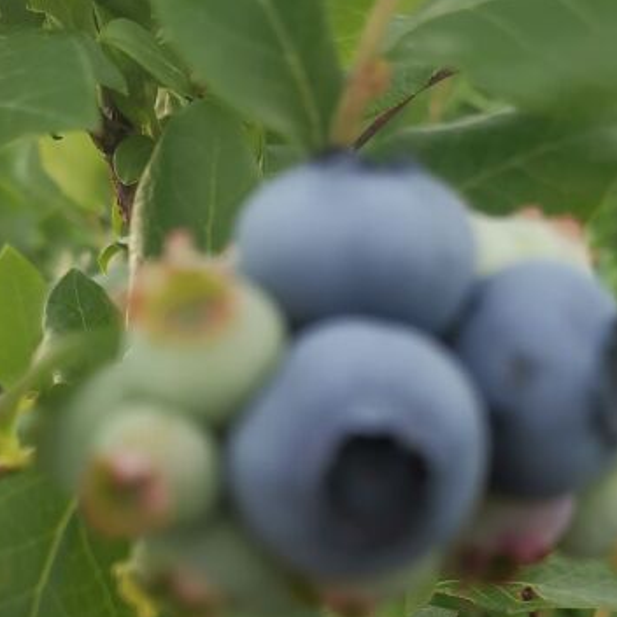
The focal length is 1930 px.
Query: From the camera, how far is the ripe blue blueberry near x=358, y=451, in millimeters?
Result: About 123 mm.
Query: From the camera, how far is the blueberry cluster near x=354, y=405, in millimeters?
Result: About 122 mm.
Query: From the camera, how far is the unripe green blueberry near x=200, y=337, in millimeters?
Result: About 124 mm.
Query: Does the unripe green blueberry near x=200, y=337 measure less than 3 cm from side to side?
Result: Yes.
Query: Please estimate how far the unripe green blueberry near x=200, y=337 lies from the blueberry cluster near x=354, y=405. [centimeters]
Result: About 1.1 cm.
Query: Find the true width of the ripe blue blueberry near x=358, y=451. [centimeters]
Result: About 1.7 cm.
